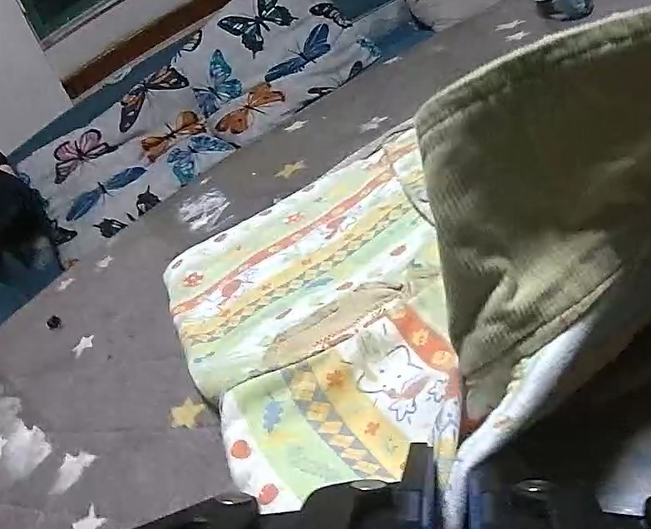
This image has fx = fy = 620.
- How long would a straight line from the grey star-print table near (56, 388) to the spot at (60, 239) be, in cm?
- 146.6 cm
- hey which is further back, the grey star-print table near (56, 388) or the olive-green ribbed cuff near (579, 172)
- the grey star-print table
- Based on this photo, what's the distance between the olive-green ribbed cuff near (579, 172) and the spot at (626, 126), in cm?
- 1.6 cm
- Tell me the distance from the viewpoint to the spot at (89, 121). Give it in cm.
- 182.9 cm
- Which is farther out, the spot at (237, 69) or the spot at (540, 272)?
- the spot at (237, 69)
